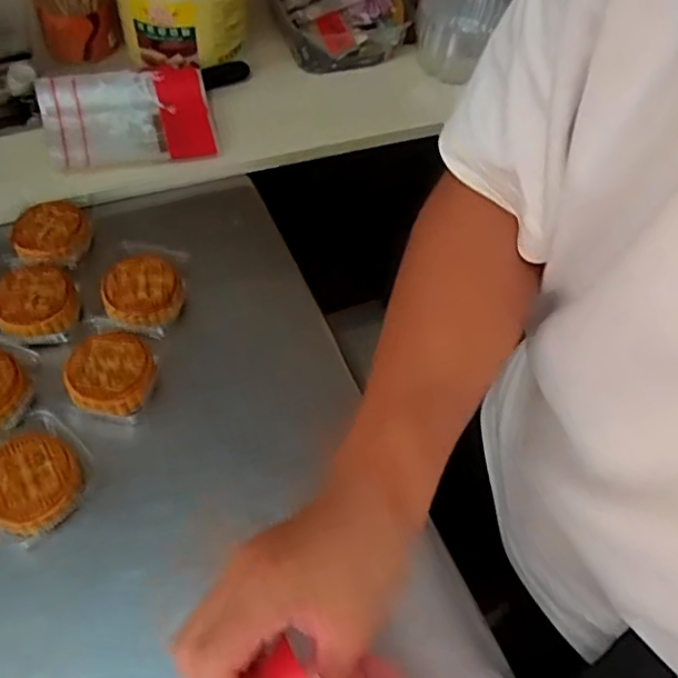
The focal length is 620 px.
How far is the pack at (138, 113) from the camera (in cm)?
63.9
